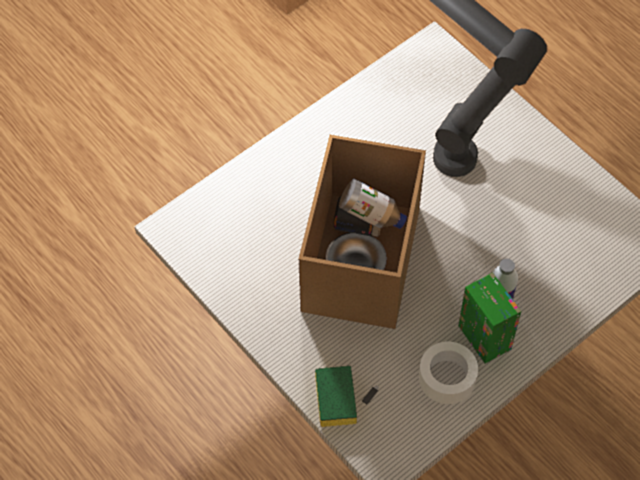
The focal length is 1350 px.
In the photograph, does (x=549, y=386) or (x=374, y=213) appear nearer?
(x=374, y=213)

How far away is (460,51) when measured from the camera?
3.128 meters

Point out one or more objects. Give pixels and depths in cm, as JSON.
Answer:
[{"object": "sponge", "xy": [335, 396], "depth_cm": 264.3}, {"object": "box", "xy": [489, 318], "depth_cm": 258.2}]

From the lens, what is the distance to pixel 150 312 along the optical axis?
11.567 feet

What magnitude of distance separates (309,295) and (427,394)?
1.009 feet

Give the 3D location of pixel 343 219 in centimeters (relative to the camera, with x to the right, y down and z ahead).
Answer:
(4.9, -4.2, 278.8)

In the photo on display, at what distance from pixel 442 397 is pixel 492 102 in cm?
59.6

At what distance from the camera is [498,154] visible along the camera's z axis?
9.775 feet

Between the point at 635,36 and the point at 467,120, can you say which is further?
the point at 635,36

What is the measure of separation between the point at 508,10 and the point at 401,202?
1360 mm

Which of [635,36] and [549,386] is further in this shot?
[635,36]

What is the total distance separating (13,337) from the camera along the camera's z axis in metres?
3.491

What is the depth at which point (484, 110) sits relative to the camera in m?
2.727

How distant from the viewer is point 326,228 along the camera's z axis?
2880mm

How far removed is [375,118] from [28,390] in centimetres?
115.0

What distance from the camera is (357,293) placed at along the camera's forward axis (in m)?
2.661

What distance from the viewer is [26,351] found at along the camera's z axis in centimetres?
347.0

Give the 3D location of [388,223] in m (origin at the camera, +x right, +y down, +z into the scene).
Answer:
(0.139, -0.034, 2.735)
